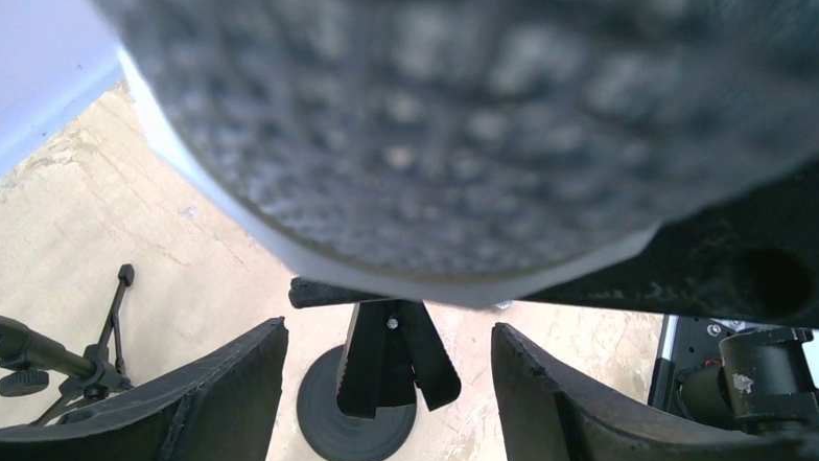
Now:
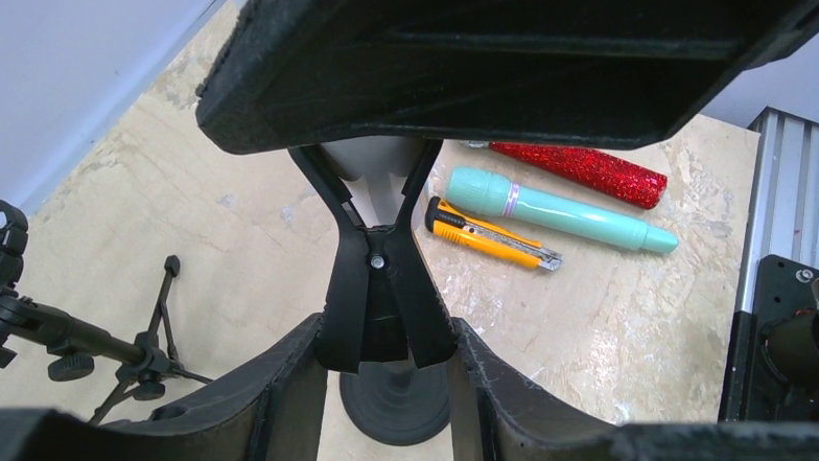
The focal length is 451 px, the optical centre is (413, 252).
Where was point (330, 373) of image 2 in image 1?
[285, 393]
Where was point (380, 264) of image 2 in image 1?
[395, 325]
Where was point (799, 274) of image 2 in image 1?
[710, 328]
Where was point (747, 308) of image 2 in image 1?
[667, 356]
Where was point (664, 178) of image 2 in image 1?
hidden
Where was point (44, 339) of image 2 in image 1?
[0, 352]
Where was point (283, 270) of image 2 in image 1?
[243, 288]
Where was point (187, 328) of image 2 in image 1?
[137, 341]
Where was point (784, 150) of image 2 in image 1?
hidden
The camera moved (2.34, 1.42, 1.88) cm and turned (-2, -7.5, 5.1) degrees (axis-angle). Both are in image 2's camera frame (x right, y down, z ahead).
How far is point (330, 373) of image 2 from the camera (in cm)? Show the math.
Same point in image 1: (285, 393)
Lens distortion: small
Without the rotation = (285, 393) rotated by (2, 7.5, -5.1) degrees = (359, 380)
Parallax in x = 359 − 330 = 29 px
Pixels from centre = 359 − 413 = -54 px
Depth = (focal length × move right − pixels from centre × move ahead) / parallax = (451 × 2.34 − (-54) × 1.88) / 29 = (1055.34 − (-101.52)) / 29 = 1156.86 / 29 = 39.9 cm
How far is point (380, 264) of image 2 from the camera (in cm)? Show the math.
Same point in image 1: (395, 325)
Lens distortion: small
Without the rotation = (395, 325) rotated by (2, 7.5, -5.1) degrees = (460, 308)
Parallax in x = 460 − 380 = 80 px
Pixels from centre = 460 − 413 = 47 px
Depth = (focal length × move right − pixels from centre × move ahead) / parallax = (451 × 2.34 − 47 × 1.88) / 80 = (1055.34 − 88.36) / 80 = 966.98 / 80 = 12.1 cm
